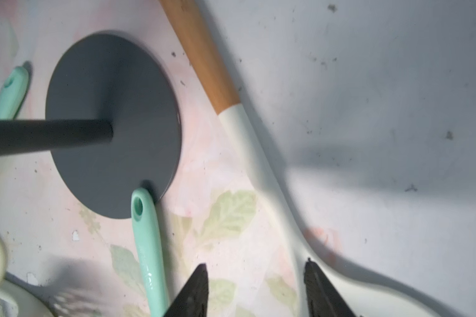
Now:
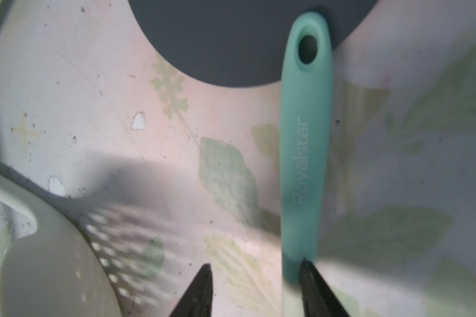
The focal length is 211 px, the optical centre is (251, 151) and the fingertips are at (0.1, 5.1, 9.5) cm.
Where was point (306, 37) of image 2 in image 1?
[140, 199]
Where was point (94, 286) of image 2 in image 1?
out of view
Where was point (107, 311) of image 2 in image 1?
out of view
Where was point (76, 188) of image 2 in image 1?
[44, 279]
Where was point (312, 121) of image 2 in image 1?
[146, 245]
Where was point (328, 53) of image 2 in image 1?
[149, 208]
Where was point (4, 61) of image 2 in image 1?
out of view
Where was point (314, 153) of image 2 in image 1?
[150, 261]
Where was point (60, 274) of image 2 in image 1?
out of view
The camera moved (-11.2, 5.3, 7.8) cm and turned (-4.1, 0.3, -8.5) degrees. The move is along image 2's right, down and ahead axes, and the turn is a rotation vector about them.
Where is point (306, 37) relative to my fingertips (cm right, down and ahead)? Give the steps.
Same point in image 1: (140, 199)
Lens distortion: small
Without the rotation = (140, 199) rotated by (4.1, -0.3, 8.5) degrees = (135, 167)
Shift in x = 135 - 306 = -171 px
Pixels from centre = 135 - 251 = -116 px
Depth = (focal length × move right - pixels from centre × move ahead) / shift = (211 × (-11.2) - (-116) × 7.8) / (-171) = (-2363.2 - (-904.8)) / (-171) = -1458.4 / (-171) = 8.5 cm
Right of the camera ≈ 2.2 cm
Down from the camera ≈ -4.3 cm
From the fingertips = (right, down, depth) - fingertips = (2.2, -4.3, 8.5) - (0.1, 5.1, 9.5) = (2.1, -9.4, -1.0) cm
If I closed now, would that point be between the fingertips? no
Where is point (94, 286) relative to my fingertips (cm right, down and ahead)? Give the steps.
Same point in image 1: out of view, so can't triangulate
Depth ≈ 12.2 cm
Right of the camera ≈ -9.1 cm
Down from the camera ≈ 7.3 cm
From the fingertips = (right, down, depth) - fingertips = (-9.1, 7.3, 12.2) - (0.1, 5.1, 9.5) = (-9.2, 2.2, 2.7) cm
If I closed now, would that point be between the fingertips? no
